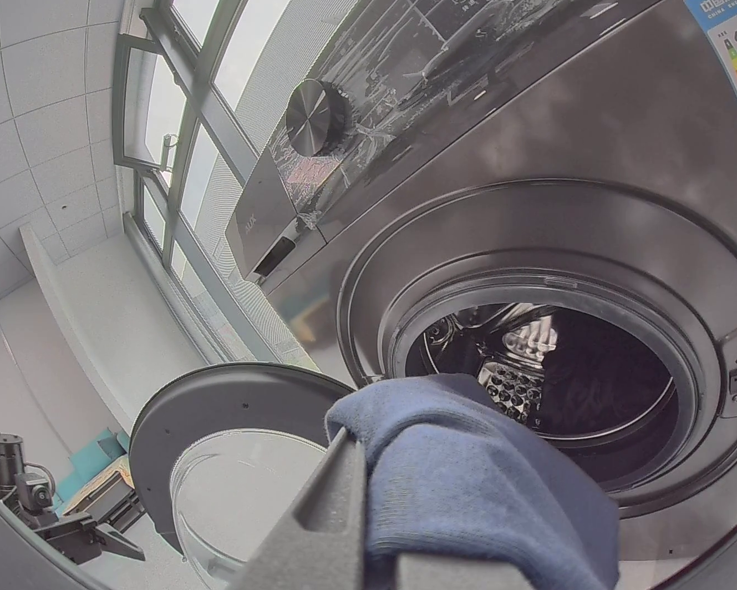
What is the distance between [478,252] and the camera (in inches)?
7.93

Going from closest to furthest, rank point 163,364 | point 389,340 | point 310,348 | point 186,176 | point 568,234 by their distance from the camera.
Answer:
point 568,234
point 389,340
point 310,348
point 186,176
point 163,364

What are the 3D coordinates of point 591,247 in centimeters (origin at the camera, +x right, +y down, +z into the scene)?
(13.8, -2.7, 14.8)

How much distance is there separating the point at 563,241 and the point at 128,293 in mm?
4185

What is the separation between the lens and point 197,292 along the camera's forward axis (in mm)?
3121

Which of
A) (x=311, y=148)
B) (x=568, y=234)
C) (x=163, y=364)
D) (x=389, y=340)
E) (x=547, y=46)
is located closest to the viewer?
(x=547, y=46)

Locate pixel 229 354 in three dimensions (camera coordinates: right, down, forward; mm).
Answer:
(-1672, 742, 3267)

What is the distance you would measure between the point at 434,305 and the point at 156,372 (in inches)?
148.13

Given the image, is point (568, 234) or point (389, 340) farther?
point (389, 340)

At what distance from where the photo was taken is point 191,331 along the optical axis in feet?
10.53

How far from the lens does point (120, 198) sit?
9.188ft

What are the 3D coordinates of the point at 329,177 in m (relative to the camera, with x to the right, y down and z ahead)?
(-0.032, -0.094, 0.219)

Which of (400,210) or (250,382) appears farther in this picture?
(250,382)

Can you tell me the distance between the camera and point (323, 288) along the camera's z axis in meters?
0.32

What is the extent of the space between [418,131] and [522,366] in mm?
533

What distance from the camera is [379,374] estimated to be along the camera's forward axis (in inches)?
14.71

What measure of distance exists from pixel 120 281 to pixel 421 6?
4234 mm

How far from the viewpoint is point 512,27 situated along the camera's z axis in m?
0.10

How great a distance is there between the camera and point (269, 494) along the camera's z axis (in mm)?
332

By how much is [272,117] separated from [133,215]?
3.33 metres

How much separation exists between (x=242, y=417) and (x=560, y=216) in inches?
15.59

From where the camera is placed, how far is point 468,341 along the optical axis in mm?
598

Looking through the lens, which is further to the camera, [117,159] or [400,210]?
[117,159]
